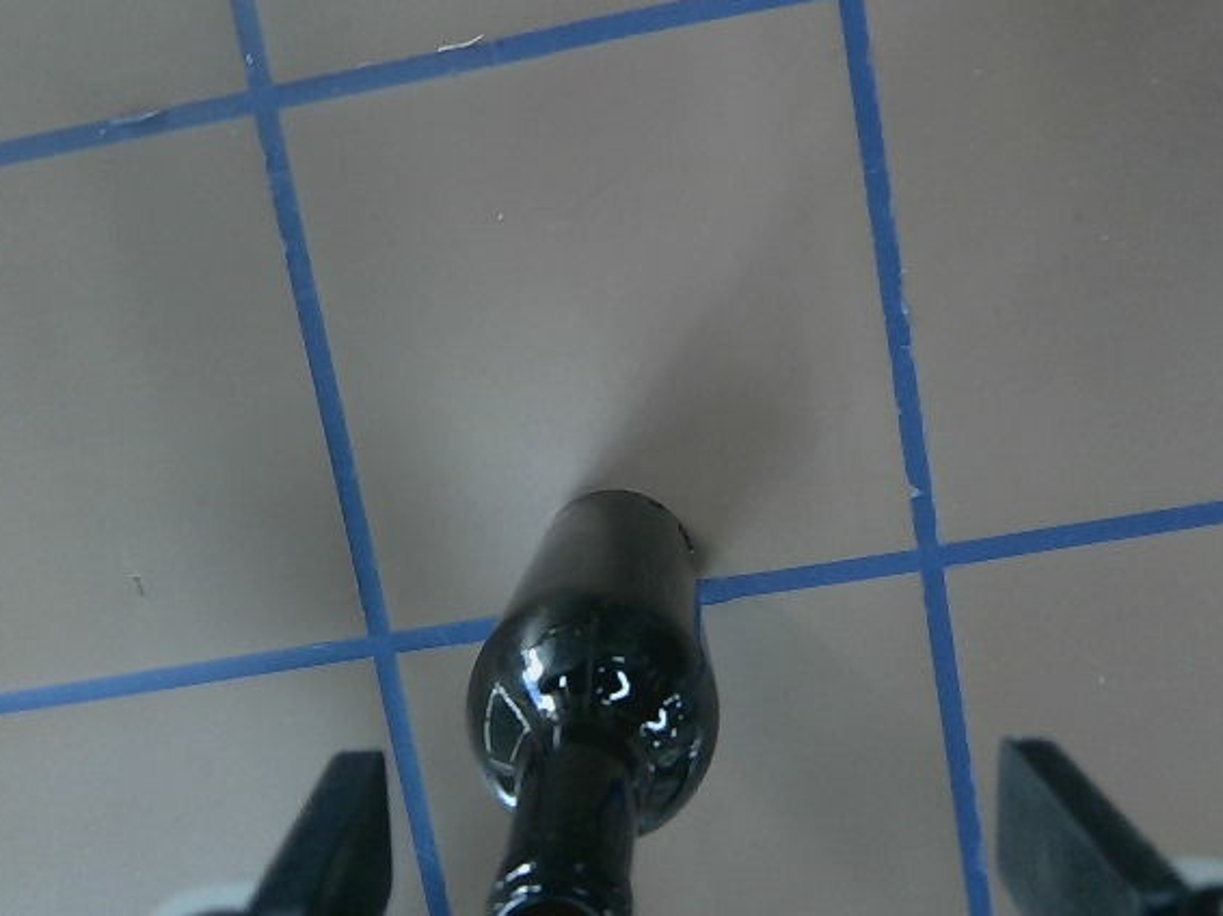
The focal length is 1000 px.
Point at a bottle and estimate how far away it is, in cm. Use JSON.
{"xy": [590, 690], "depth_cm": 24.8}
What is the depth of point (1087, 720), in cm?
42.4
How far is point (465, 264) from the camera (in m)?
0.411
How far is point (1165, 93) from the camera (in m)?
0.387
